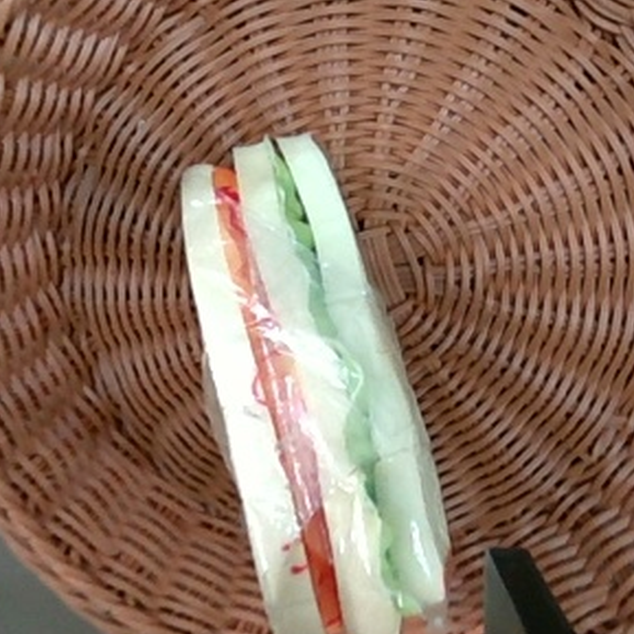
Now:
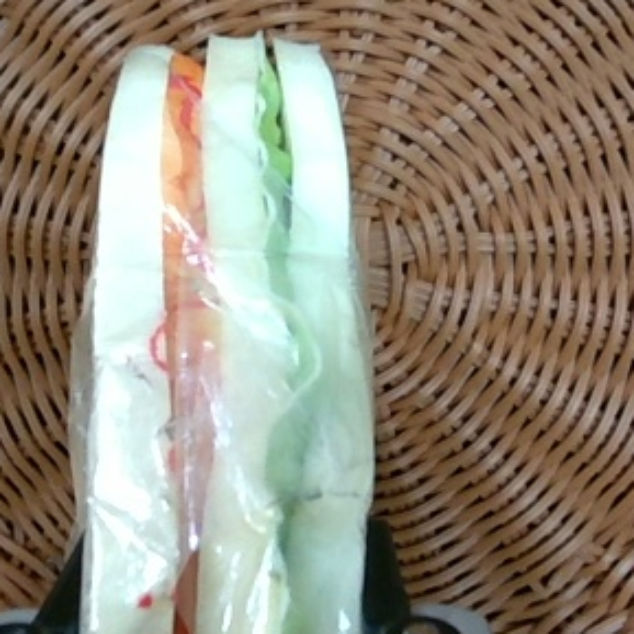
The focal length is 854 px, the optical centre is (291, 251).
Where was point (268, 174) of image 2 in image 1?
[298, 248]
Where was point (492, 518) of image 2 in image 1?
[537, 416]
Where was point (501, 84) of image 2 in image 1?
[452, 109]
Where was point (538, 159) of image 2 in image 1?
[496, 155]
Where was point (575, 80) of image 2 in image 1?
[506, 91]
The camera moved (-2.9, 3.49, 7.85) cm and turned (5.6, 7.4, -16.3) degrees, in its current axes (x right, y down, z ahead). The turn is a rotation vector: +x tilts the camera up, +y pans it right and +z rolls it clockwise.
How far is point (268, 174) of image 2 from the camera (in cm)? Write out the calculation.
In image 1: (298, 248)
Lens distortion: small
Corrected for the turn = (298, 248) rotated by (-5.6, -7.4, 16.3) degrees = (177, 317)
Shift in y = 317 - 174 = 143 px
Pixels from centre = 317 - 251 = 66 px
Depth = (focal length · move down - pixels from centre · move ahead) / shift = (854 · 3.49 - 66 · 7.85) / 143 = (2980.46 - 518.1) / 143 = 2462.36 / 143 = 17.2 cm
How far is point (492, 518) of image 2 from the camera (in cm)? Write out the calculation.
In image 1: (537, 416)
Lens distortion: small
Corrected for the turn = (537, 416) rotated by (-5.6, -7.4, 16.3) degrees = (360, 546)
Shift in x = 360 - 492 = -132 px
Pixels from centre = 360 - 291 = 69 px
Depth = (focal length · move right - pixels from centre · move ahead) / shift = (854 · (-2.9) - 69 · 7.85) / (-132) = (-2476.6 - 541.65) / (-132) = -3018.25 / (-132) = 22.9 cm
